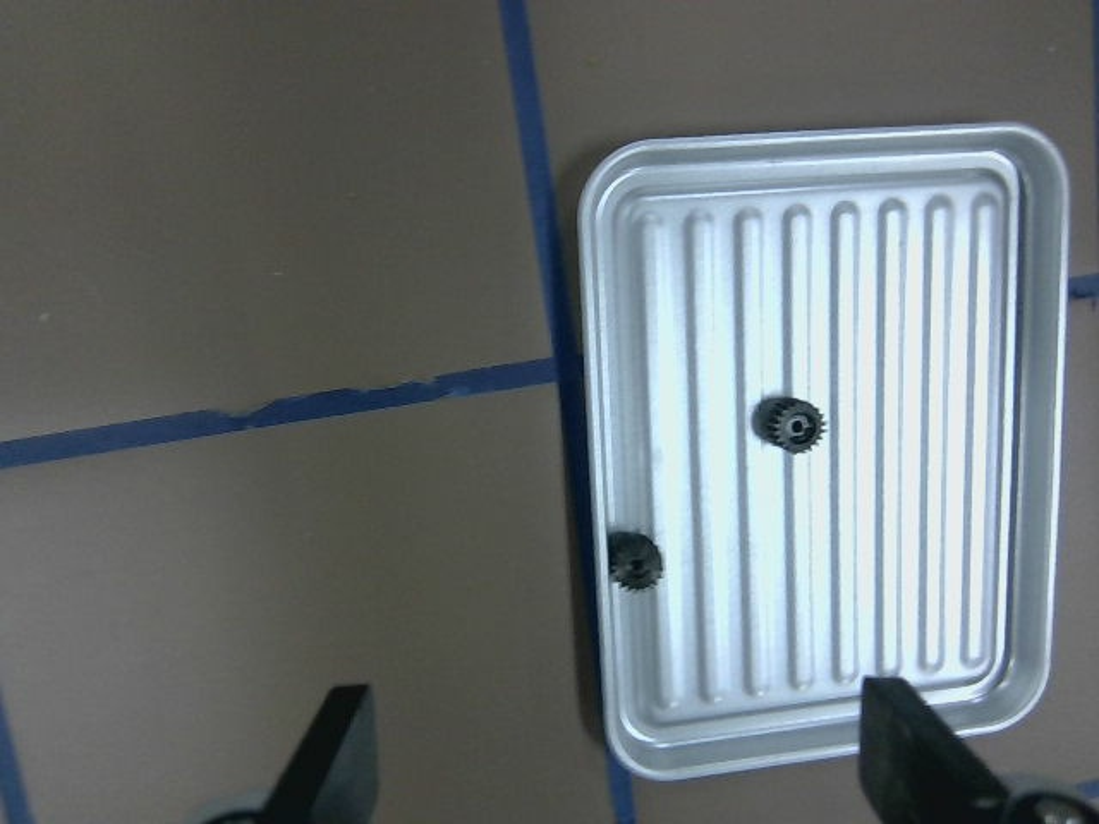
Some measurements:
1. Of the ribbed metal tray at (871, 275) and the small black bearing gear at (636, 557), which is smaller once you account for perspective?
The small black bearing gear
2. The ribbed metal tray at (871, 275): which way does the small black bearing gear have to move to get there, right or left?
Right
